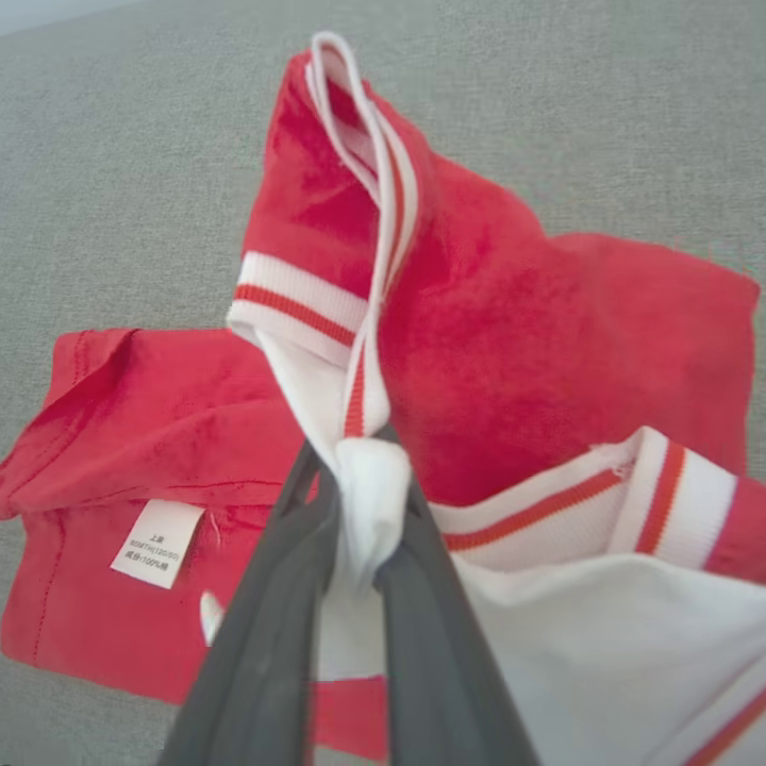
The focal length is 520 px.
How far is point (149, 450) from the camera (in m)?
0.207
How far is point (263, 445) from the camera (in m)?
0.203
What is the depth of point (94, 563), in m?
0.218
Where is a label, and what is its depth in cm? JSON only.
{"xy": [152, 551], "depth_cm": 20.7}
